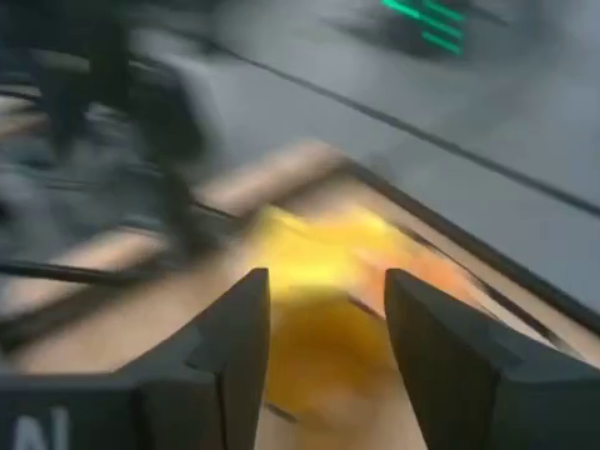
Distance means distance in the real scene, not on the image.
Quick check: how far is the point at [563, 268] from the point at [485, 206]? 0.51 m
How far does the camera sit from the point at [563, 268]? 1.82 m
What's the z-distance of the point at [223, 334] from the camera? 0.07 m
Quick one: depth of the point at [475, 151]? 2.60 m
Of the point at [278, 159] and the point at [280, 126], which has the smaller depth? the point at [278, 159]
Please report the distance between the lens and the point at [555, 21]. 3.75 m
